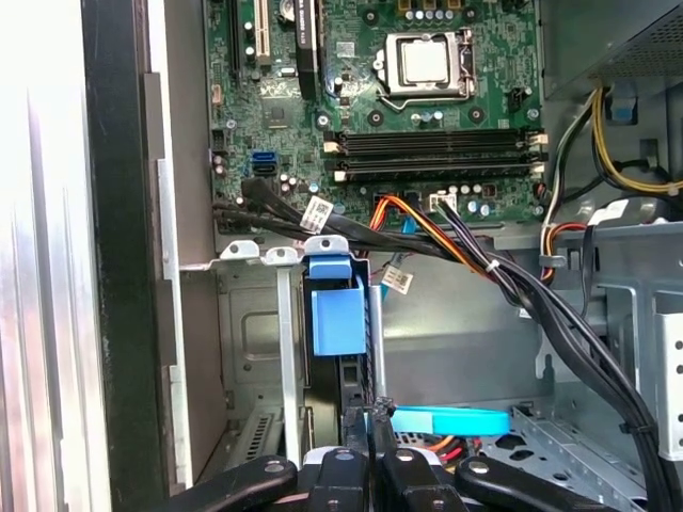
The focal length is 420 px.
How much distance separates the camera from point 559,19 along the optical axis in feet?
0.990

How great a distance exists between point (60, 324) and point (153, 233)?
0.754 feet

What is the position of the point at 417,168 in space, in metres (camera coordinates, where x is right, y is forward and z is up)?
(0.054, 0.300, 0.066)

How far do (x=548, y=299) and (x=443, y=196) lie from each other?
9.7 cm

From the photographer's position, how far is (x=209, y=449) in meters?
0.253

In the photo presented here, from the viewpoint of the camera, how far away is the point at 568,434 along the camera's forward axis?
11.53 inches

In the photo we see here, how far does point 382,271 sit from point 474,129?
131 millimetres

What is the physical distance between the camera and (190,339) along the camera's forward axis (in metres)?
0.241

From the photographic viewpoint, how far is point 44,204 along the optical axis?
1.037 ft

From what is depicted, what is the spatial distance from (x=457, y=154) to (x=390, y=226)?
2.85 inches

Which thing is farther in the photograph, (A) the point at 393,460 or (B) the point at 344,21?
(B) the point at 344,21

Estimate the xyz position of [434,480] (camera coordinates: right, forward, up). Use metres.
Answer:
(0.022, 0.098, -0.051)

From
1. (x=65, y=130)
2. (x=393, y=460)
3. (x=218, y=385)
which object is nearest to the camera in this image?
(x=393, y=460)

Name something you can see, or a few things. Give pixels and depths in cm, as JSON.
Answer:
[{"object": "disk", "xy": [339, 321], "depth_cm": 16.9}, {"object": "metal drive cage", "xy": [288, 352], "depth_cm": 17.1}]

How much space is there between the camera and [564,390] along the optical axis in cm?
31.3

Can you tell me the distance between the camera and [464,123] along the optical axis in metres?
0.313

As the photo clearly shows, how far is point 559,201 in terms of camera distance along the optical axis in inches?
12.25

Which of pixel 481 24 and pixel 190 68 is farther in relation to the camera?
pixel 481 24
